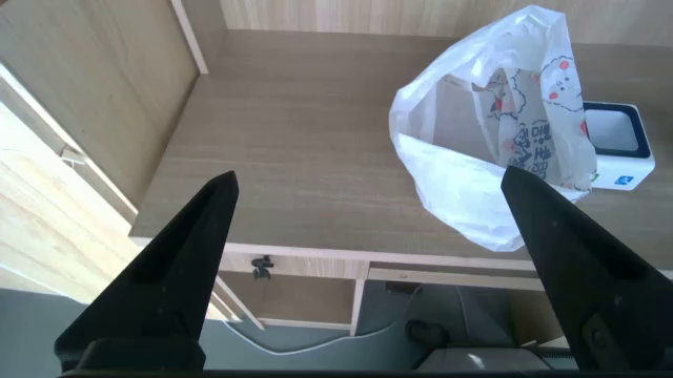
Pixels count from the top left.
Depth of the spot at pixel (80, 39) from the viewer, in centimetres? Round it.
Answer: 38 centimetres
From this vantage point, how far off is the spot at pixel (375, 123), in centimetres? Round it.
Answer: 57 centimetres
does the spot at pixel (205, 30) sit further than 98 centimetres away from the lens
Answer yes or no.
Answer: No
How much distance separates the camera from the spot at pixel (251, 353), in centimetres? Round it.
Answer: 104 centimetres
